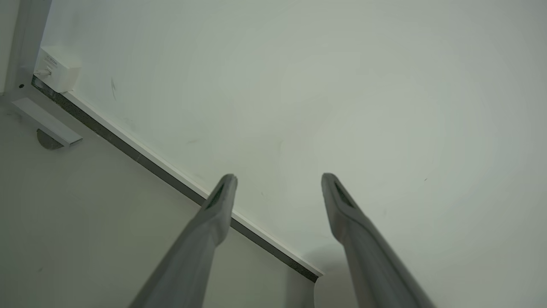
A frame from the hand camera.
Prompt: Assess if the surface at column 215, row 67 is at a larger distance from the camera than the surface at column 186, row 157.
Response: No

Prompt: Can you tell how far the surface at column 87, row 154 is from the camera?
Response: About 21.8 inches

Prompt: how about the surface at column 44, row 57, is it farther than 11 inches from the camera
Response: Yes

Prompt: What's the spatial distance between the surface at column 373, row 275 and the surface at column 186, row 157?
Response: About 25.5 inches

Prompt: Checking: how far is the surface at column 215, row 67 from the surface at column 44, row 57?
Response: About 17.0 inches

